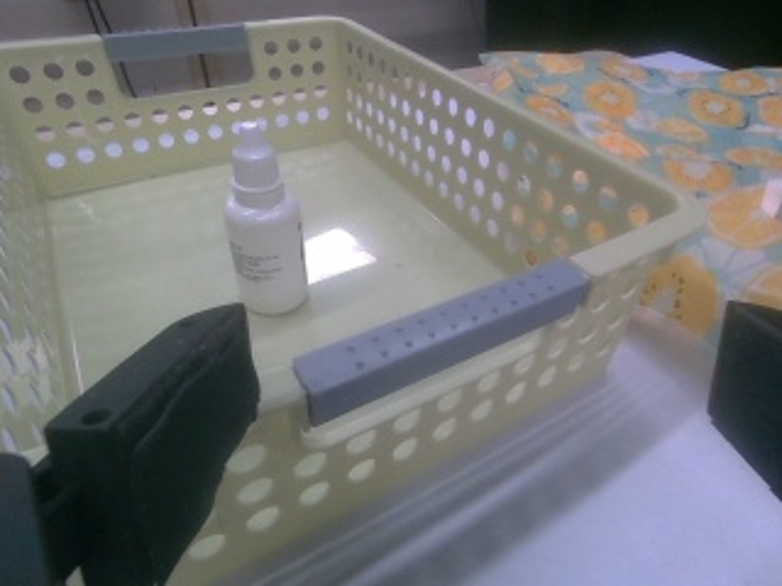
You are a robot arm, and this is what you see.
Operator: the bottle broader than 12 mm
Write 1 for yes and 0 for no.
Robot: 1
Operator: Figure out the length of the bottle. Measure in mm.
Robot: Probably 82 mm.
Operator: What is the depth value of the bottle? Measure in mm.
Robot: Estimated at 214 mm.
